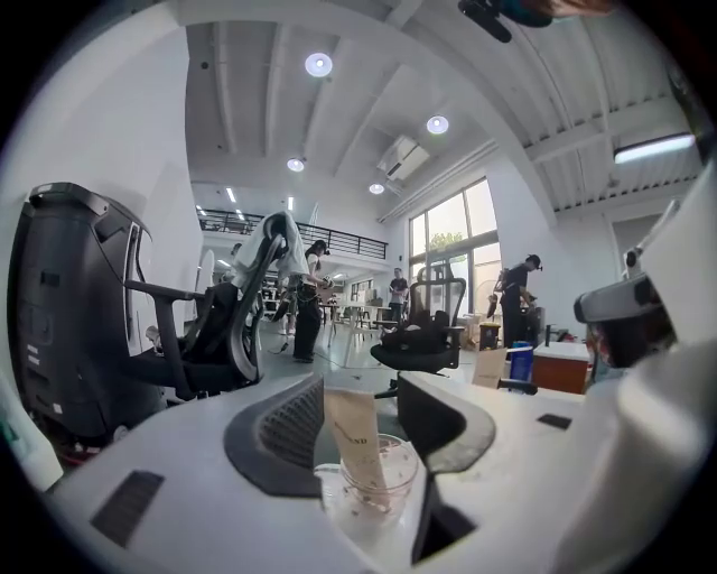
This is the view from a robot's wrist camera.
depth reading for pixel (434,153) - 12.8 ft.
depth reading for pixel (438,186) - 14.0 ft.
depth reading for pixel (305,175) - 16.8 ft.
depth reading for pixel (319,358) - 7.1 ft.
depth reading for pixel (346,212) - 19.5 ft.
